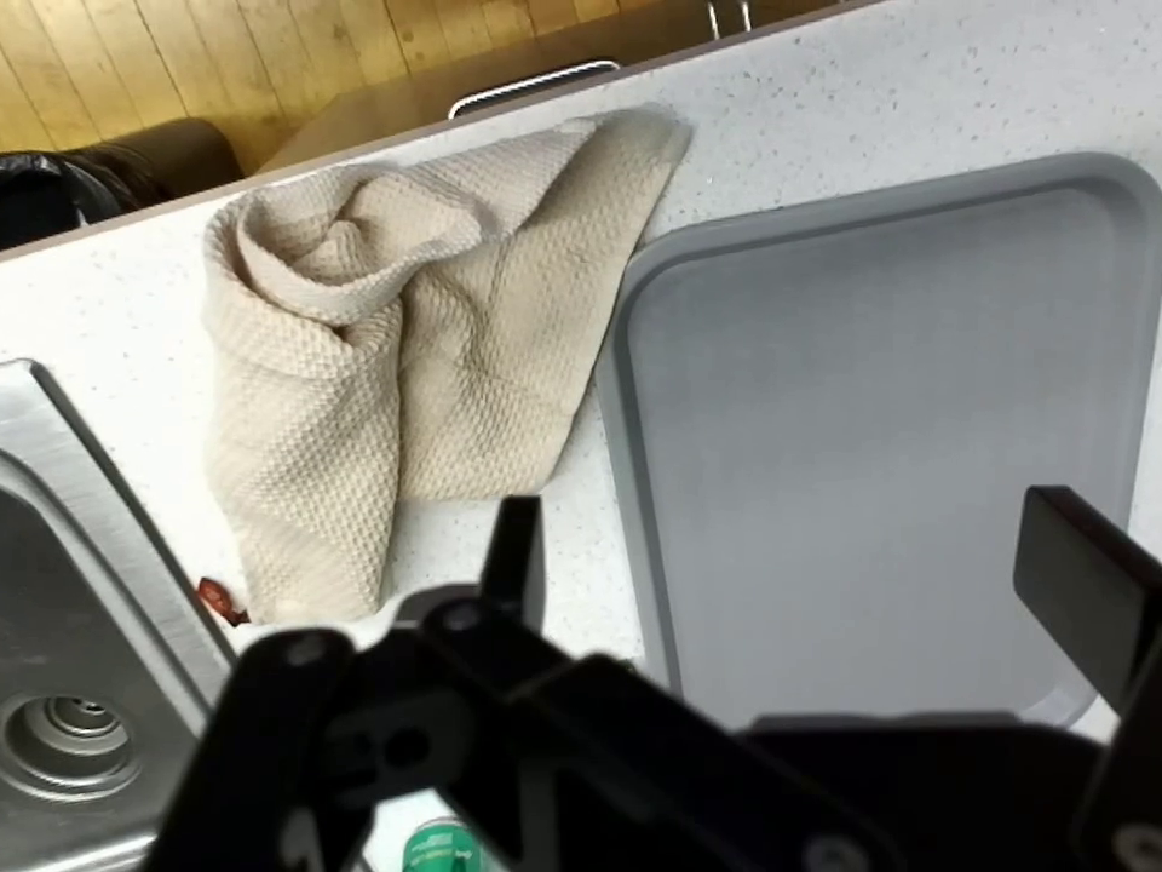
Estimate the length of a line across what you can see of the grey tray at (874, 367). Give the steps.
Actual size ≈ 30.6 cm
Edges: (608, 443), (1137, 437)
Apparent size = √((1137 − 608)² + (443 − 437)²) = 529 px
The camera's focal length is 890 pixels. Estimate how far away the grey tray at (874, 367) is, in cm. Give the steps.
Distance = focal length × actual size ÷ apparent size = 890 × 30.6 ÷ 529 = 51.5 cm
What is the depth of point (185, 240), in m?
0.40
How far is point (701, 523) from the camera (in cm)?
50.2
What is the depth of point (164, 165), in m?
0.94
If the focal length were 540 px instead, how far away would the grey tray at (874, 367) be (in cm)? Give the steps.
Distance = focal length × actual size ÷ apparent size = 540 × 30.6 ÷ 529 = 31.2 cm
